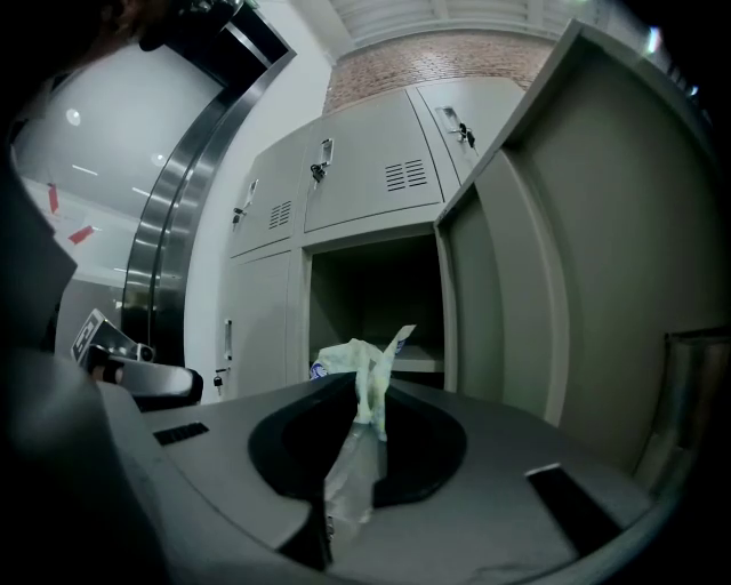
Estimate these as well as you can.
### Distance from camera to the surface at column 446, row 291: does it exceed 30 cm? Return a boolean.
false

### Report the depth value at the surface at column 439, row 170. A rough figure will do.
24 cm

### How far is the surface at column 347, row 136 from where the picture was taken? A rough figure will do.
33 cm

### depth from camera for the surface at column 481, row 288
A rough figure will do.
16 cm

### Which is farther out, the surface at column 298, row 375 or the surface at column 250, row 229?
the surface at column 250, row 229

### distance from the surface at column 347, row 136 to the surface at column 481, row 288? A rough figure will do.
44 cm

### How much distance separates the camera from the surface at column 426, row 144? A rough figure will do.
26 cm

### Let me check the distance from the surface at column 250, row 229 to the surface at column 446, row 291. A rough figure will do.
50 cm

